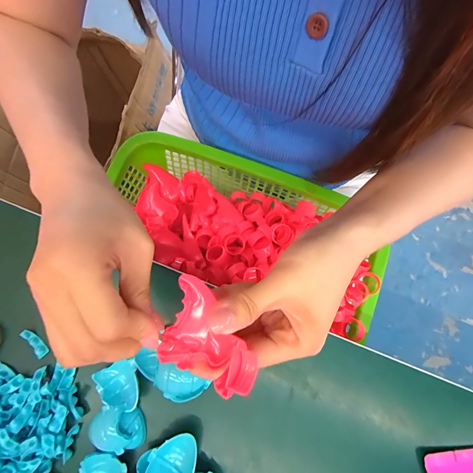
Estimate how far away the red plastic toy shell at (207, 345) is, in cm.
18.6
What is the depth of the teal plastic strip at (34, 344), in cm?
27.7
